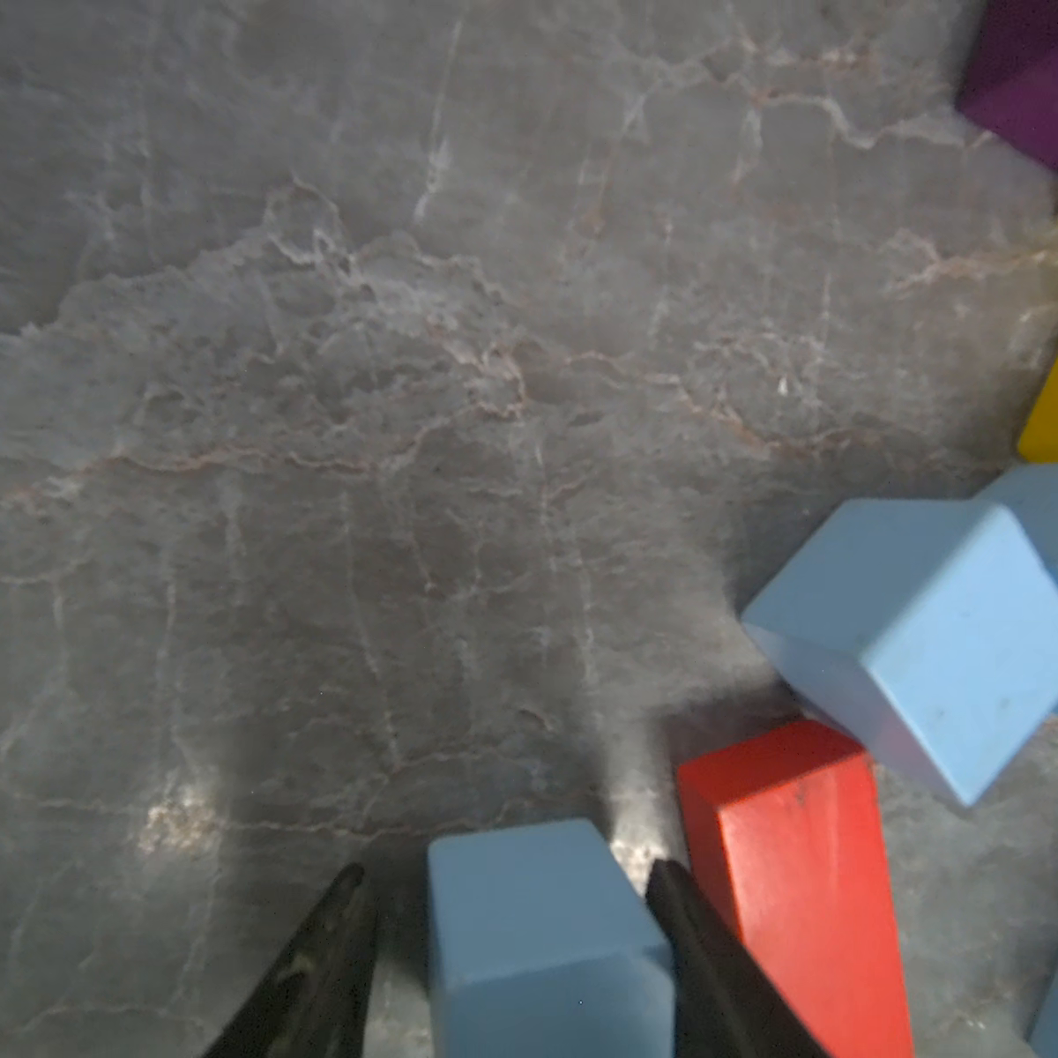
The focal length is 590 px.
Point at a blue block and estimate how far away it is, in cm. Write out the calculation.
Location: (553, 957)
Edge pixels: (432, 943), (665, 937)
Apparent span = √((665 − 432)² + (943 − 937)²) = 233 px
True span ≈ 2.9 cm
Distance from the camera = focal length × true span ÷ apparent span = 590 × 2.9 ÷ 233 = 7.3 cm
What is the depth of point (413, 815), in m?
0.098
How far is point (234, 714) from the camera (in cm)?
9.1
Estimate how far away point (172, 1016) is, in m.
0.093
